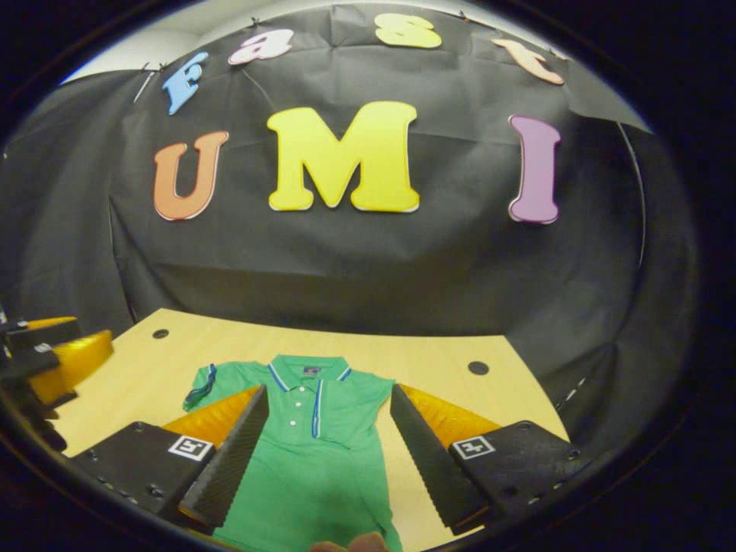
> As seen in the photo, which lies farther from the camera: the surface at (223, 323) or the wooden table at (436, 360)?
surface at (223, 323)
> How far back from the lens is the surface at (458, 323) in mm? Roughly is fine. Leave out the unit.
607
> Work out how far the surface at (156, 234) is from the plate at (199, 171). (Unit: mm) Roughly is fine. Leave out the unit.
Not in frame.
